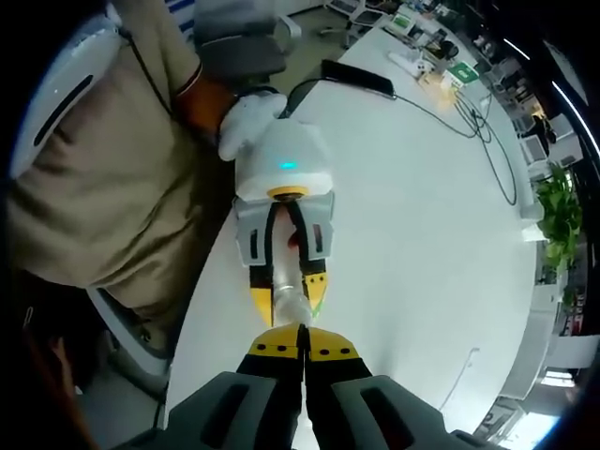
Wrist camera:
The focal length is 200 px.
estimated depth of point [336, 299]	238 millimeters
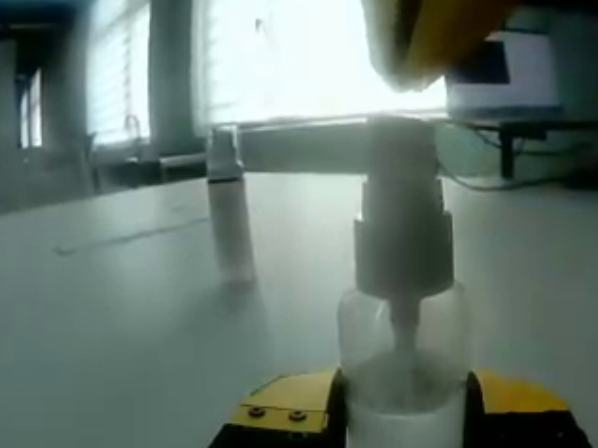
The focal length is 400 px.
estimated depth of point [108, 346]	226 millimeters
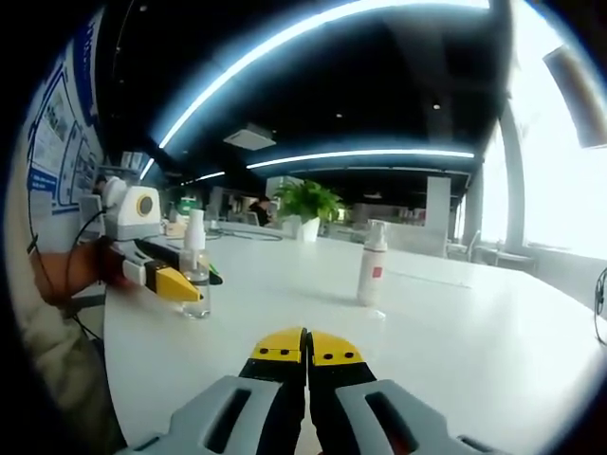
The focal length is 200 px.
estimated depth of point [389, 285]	391 millimeters
